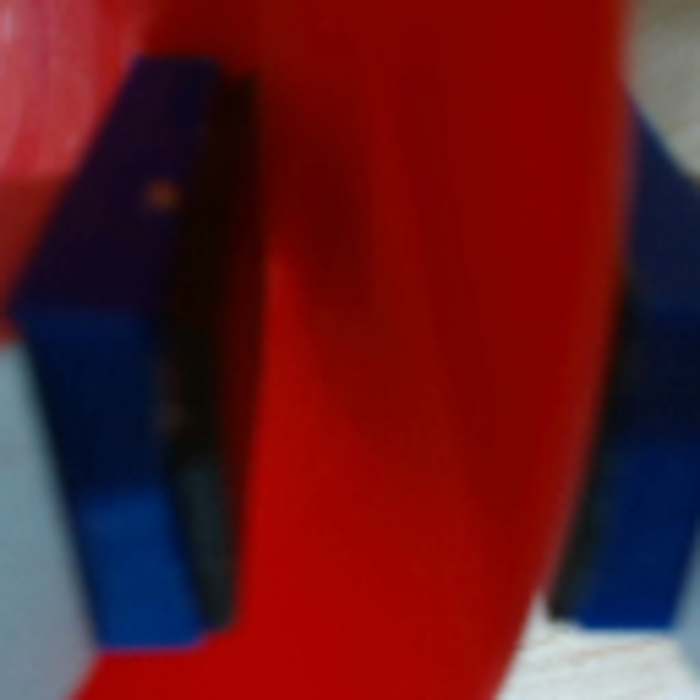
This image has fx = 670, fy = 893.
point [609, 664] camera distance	12.9 cm
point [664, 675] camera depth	12.9 cm
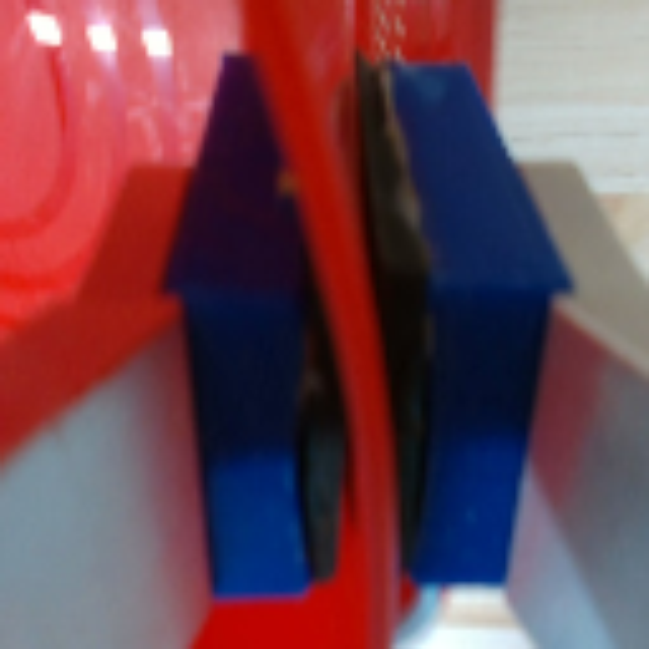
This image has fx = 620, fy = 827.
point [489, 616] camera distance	34.1 cm
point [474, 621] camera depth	33.9 cm
